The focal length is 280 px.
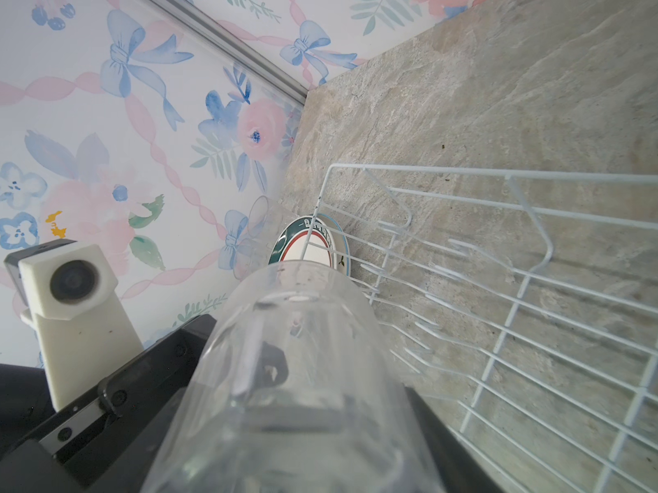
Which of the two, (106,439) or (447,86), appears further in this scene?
(447,86)

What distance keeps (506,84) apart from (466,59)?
7.6cm

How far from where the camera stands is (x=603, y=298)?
231 millimetres

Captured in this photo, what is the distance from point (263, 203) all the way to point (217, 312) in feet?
0.949

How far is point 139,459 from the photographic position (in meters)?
0.060

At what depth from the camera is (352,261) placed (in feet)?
1.499

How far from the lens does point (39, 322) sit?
113 mm

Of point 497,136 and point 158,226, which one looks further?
point 158,226

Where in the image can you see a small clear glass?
(295,362)

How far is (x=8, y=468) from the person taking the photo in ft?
0.291

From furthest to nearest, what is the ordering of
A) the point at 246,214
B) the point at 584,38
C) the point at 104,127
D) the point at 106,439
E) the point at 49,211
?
the point at 246,214
the point at 104,127
the point at 49,211
the point at 584,38
the point at 106,439

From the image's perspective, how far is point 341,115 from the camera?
0.572 meters

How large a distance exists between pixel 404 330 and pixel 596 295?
7.02 inches

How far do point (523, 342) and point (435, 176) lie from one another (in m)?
0.202

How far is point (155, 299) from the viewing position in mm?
573

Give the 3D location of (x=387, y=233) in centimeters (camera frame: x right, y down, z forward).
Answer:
(8.1, -1.8, 42.0)

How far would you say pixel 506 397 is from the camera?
277 mm

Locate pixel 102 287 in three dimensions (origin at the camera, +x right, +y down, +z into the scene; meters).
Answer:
(-0.127, 0.022, 0.139)
